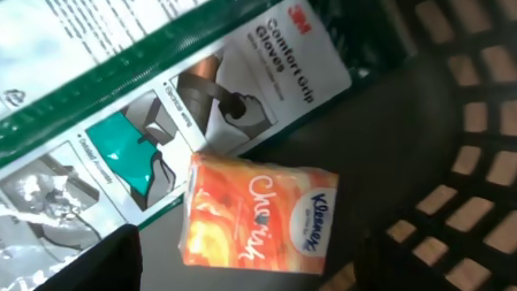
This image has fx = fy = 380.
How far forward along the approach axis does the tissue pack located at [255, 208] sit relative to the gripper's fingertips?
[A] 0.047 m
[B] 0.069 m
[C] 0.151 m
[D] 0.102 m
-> [B]
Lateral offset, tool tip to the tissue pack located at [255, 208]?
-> Right 0.005 m
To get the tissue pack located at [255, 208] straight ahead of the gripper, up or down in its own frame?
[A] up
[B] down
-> [B]
